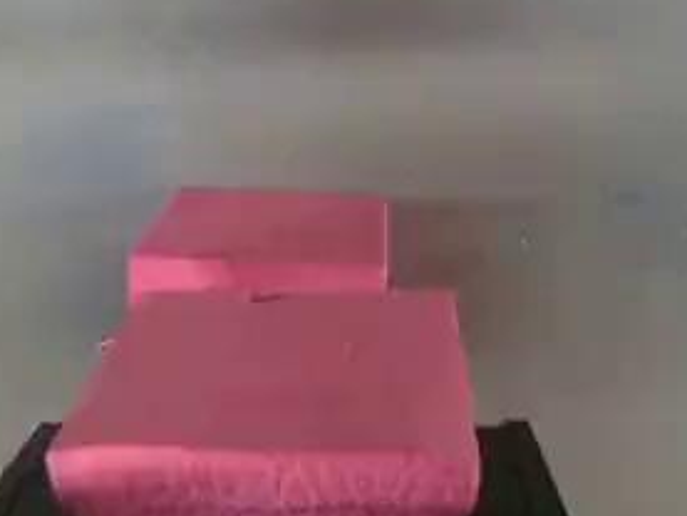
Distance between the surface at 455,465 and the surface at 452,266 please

6.8 inches

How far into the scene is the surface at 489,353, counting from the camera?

11.8 inches

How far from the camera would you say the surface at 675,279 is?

11.4 inches

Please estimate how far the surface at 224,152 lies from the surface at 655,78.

4.9 inches

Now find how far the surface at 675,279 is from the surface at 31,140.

7.7 inches

